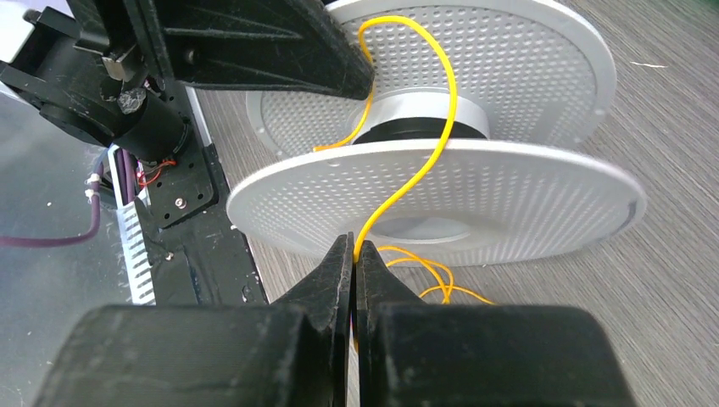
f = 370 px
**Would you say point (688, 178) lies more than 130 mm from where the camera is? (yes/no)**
yes

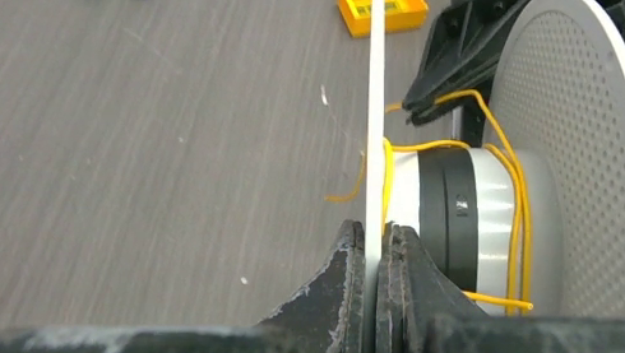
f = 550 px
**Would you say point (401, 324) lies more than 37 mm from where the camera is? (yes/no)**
yes

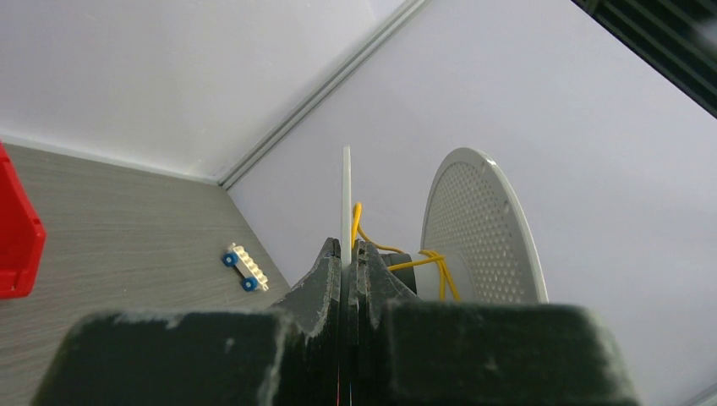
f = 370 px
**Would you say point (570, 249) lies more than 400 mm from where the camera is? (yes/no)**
yes

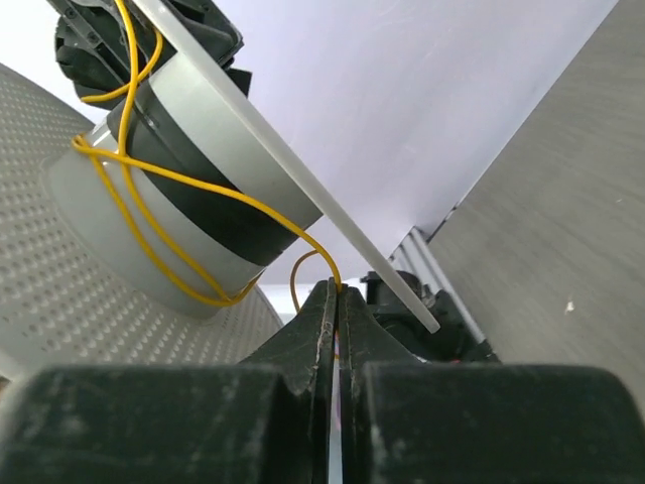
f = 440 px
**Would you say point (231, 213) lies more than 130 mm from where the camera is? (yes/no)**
yes

